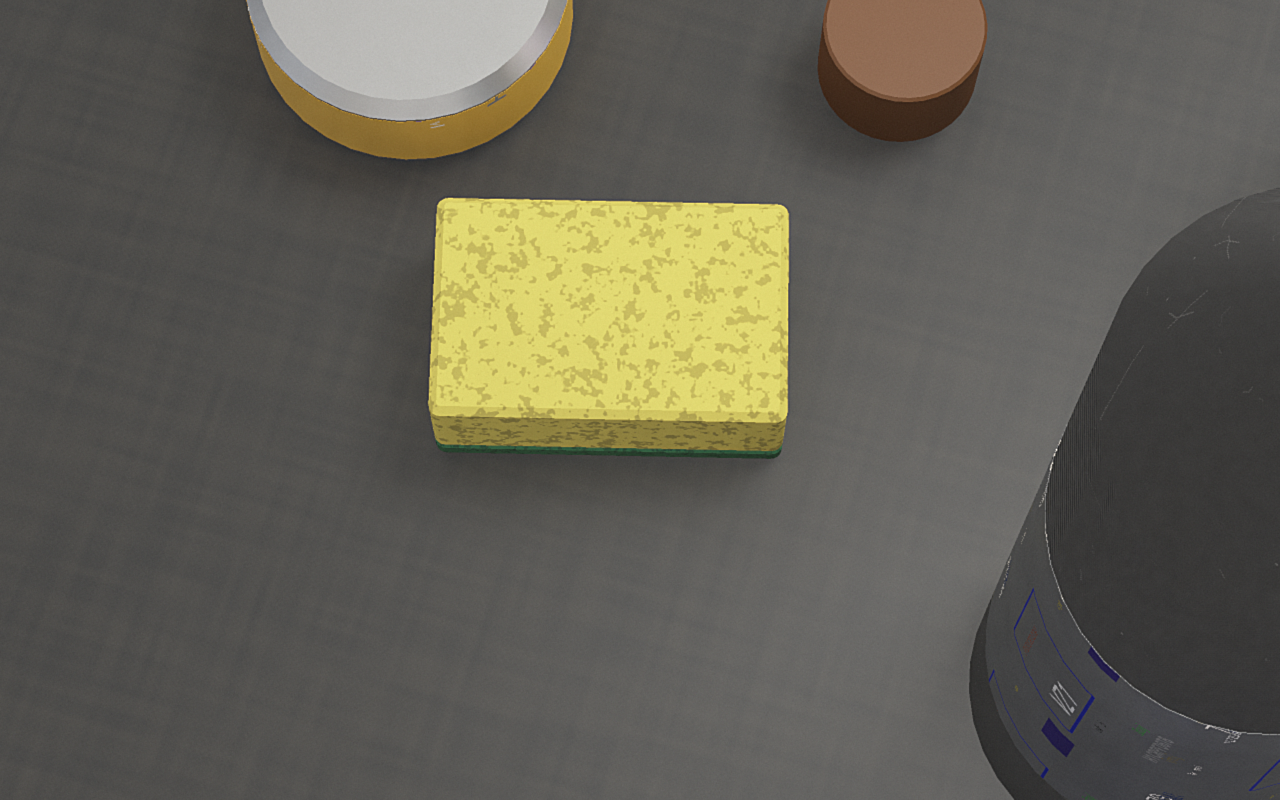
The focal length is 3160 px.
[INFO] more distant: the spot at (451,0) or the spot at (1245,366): the spot at (451,0)
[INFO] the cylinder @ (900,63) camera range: 82 cm
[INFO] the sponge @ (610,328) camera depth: 79 cm
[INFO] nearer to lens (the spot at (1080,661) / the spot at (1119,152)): the spot at (1080,661)
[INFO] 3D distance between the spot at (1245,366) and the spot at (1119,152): 31 cm
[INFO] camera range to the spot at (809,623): 80 cm
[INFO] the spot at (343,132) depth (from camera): 82 cm
